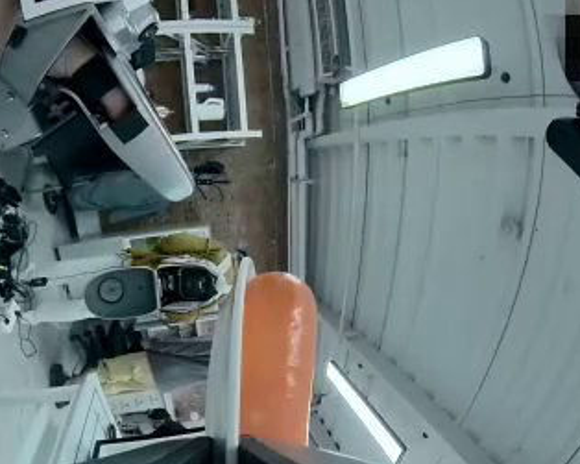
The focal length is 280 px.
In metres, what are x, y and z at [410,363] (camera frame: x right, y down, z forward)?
(1.031, 1.007, 2.107)

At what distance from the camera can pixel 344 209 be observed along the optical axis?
9.765ft

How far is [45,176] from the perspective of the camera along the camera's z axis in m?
1.81

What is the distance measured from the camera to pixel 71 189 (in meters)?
2.04

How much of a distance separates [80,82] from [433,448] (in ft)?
8.76

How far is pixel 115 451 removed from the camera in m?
0.51

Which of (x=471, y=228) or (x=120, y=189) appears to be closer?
(x=471, y=228)

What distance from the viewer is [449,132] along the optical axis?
168.5cm

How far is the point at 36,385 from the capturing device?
118.7 cm

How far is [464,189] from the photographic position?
68.28 inches

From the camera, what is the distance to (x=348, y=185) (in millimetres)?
2901

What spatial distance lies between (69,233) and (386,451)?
11.741 feet

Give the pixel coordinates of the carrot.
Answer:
[276,357]

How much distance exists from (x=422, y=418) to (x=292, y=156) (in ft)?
8.67

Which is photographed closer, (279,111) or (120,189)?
(120,189)

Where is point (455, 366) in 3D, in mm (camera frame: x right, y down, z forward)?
(1181, 846, 1716)

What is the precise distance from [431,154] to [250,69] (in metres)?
2.14

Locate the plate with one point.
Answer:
[226,370]

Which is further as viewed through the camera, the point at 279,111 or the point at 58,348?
the point at 279,111
